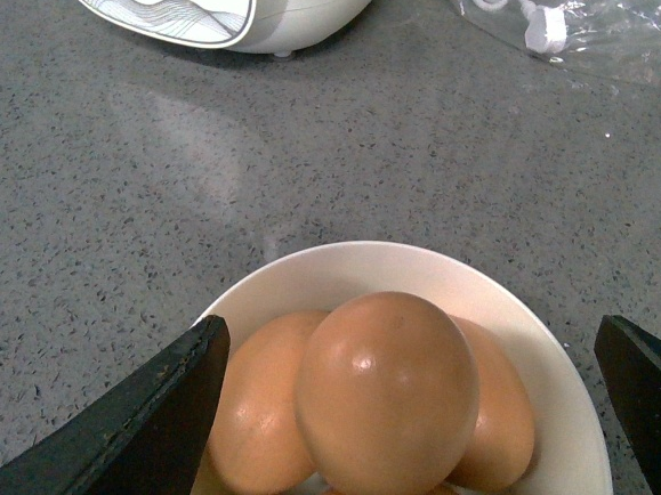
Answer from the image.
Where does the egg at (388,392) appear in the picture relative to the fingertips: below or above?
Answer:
The egg at (388,392) appears below the fingertips in the picture.
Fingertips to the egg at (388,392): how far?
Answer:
The egg at (388,392) is located 0.7 inches from the end effector's fingertips.
